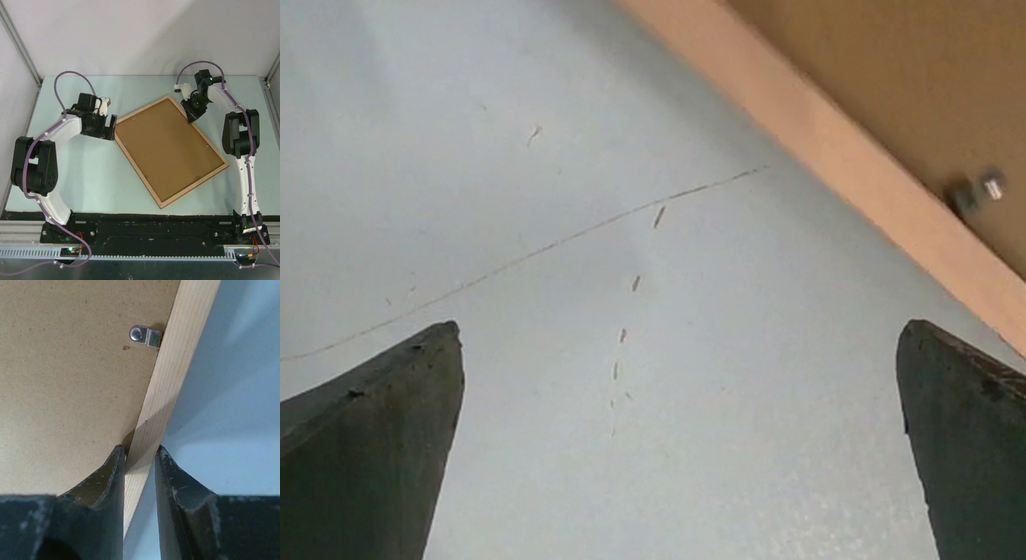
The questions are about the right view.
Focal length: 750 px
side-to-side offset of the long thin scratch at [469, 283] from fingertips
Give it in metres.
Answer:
left by 0.055 m
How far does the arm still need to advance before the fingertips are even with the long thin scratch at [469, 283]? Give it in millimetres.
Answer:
36 mm
